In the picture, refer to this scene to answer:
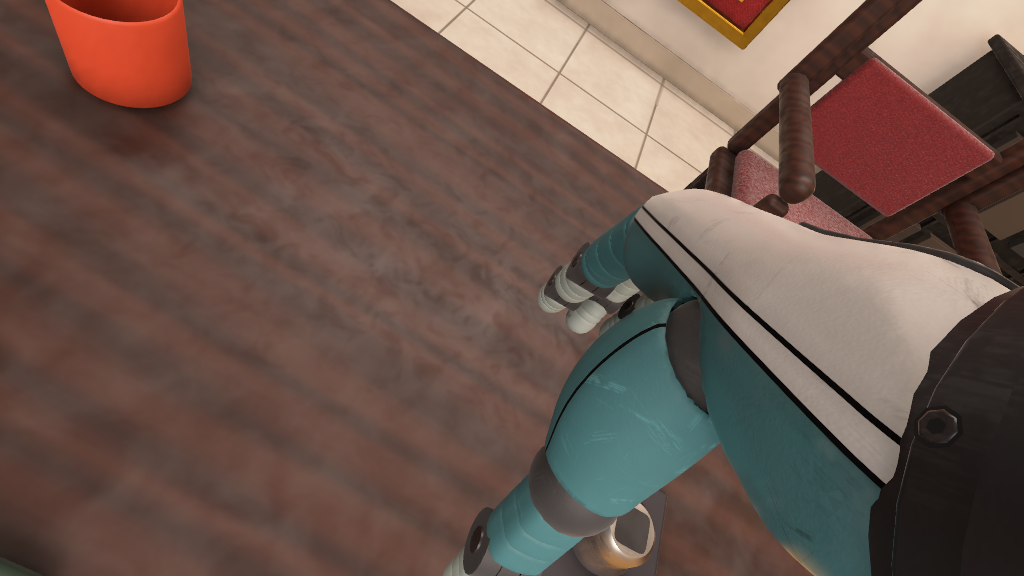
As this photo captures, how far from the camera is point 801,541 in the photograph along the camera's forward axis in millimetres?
60

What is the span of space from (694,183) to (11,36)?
155.8cm

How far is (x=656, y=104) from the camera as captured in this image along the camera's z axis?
8.117 ft

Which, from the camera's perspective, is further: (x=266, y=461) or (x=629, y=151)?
(x=629, y=151)

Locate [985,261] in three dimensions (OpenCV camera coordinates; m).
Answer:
(1.176, -0.066, 1.201)

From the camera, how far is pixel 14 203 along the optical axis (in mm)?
368

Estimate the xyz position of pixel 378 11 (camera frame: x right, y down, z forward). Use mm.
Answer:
(-181, -375, 655)

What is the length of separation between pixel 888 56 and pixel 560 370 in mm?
2679

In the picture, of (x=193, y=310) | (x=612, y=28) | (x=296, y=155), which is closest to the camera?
(x=193, y=310)

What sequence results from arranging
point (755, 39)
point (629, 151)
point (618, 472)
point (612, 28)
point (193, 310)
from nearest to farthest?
1. point (618, 472)
2. point (193, 310)
3. point (629, 151)
4. point (755, 39)
5. point (612, 28)

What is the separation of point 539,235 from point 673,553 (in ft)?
1.191

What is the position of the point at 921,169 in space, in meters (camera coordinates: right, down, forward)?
(1.124, -0.325, 1.327)

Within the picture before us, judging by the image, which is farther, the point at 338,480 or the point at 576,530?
the point at 338,480

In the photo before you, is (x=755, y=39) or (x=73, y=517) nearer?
(x=73, y=517)

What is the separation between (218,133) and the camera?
0.468 meters

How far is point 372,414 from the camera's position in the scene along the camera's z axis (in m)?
0.407

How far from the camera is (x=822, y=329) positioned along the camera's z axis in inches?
2.40

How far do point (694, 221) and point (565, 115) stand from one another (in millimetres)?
2125

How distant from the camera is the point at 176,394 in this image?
1.164 feet

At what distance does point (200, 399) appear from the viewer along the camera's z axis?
1.180ft

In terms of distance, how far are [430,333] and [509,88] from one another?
1.358 feet

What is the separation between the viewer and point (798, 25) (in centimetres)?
226.7

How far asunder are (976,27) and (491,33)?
2069mm
